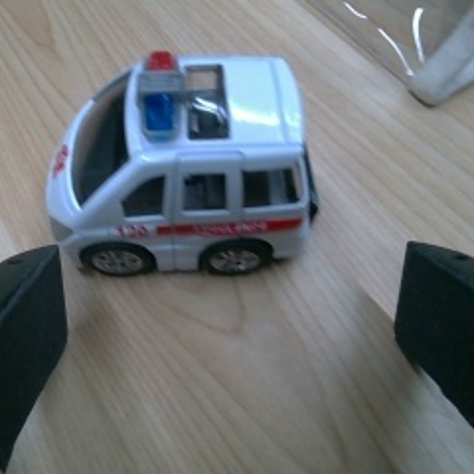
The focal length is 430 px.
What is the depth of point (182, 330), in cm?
10.4
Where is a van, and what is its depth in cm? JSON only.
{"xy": [186, 164], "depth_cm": 8.4}
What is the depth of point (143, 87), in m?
0.09
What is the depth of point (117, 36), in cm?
15.7
